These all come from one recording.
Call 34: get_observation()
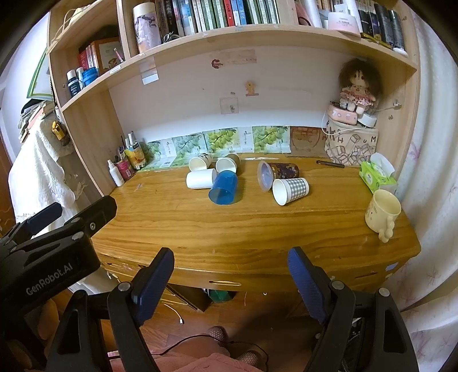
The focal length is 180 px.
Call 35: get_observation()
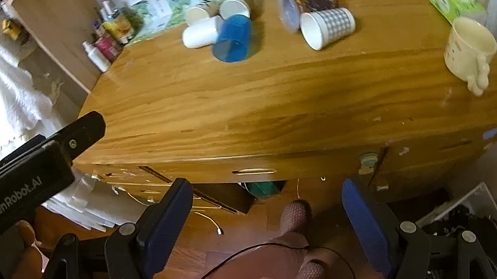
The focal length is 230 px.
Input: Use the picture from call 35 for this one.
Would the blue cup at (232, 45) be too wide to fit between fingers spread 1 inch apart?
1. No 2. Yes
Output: 2
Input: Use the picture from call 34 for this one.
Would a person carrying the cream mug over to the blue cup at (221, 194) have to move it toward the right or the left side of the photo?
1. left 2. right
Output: 1
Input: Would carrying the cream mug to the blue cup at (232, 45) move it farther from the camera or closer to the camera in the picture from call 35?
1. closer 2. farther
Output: 2
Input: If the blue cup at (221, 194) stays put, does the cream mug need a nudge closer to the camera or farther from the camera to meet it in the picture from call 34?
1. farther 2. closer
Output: 1
